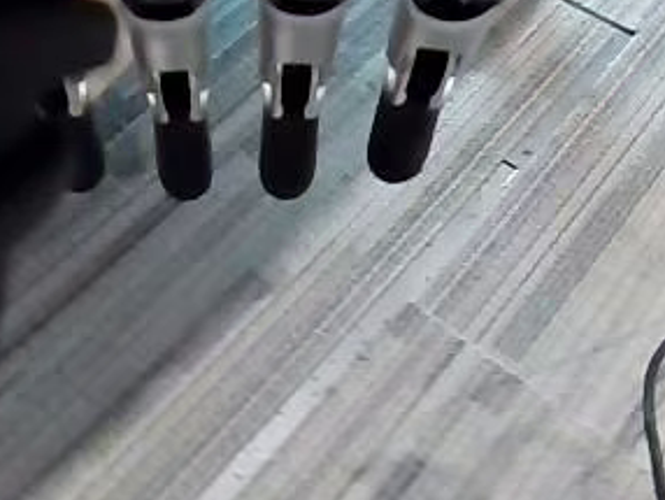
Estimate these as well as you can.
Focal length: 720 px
In this image, is pixel column 605, row 256 over 30 cm away from the camera? -> yep
Let me know the depth of pixel column 22, row 356. I need it in cm. -> approx. 61.4 cm
Say the depth of pixel column 75, row 256. I need it in cm. -> approx. 67.1 cm
Determine whether pixel column 617, row 459 or pixel column 1, row 112 is closer to the camera. -> pixel column 1, row 112
